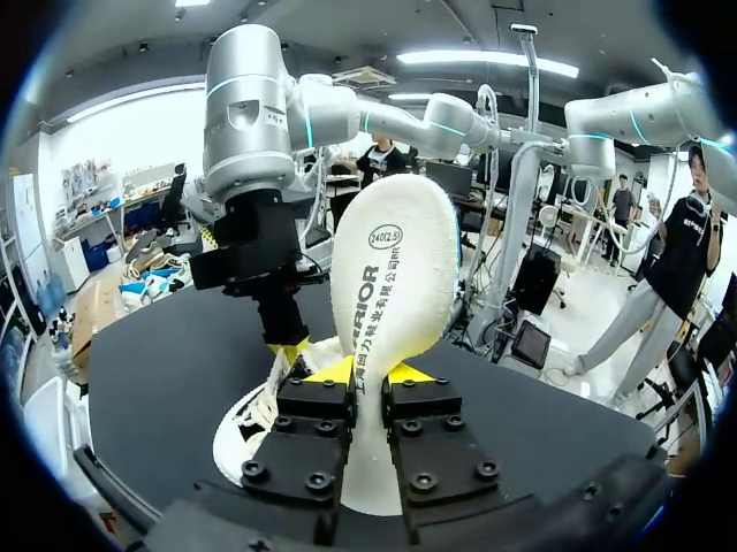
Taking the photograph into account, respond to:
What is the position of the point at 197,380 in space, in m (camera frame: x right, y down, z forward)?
(-0.294, 0.187, 0.305)

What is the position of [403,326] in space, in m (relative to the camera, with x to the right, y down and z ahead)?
(0.013, 0.023, 0.098)

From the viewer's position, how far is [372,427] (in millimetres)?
90

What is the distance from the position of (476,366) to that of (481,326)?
2.973 ft

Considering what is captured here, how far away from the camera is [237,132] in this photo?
174 mm

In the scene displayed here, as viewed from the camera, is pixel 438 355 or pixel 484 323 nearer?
pixel 438 355

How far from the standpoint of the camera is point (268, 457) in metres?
0.049

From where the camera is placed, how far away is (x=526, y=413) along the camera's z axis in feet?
0.920

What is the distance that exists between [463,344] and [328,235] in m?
1.374

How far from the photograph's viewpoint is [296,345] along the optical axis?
0.820ft

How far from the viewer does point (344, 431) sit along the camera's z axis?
67 millimetres

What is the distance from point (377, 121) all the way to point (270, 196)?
481 millimetres

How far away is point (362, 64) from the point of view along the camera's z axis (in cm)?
331.1

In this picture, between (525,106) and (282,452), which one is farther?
(525,106)

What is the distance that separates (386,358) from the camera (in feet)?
0.323

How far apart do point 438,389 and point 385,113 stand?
65.4cm

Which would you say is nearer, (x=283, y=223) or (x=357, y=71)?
(x=283, y=223)
